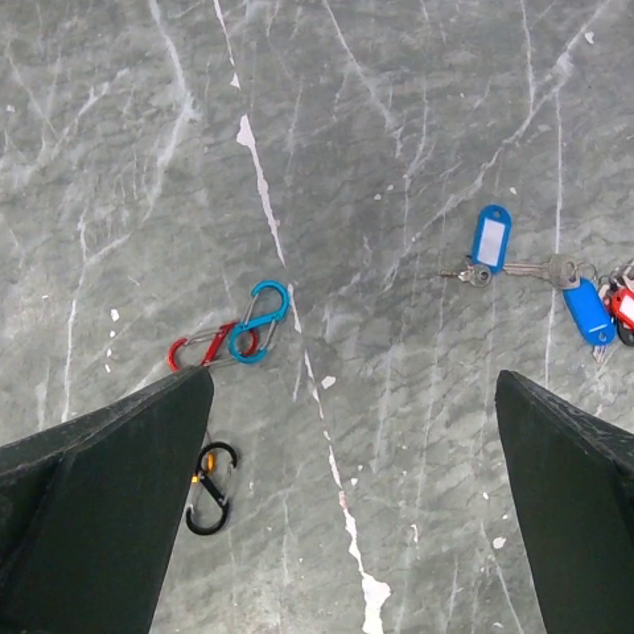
From the camera, how far is the blue clip at (x=272, y=317)? Round it. Around 31 cm
How wide should I open the fingers to get around the blue key at (x=592, y=317)? Round it. Around 2 cm
What is the maximum extent of the blue key at (x=592, y=317)? Round it. Around 4 cm
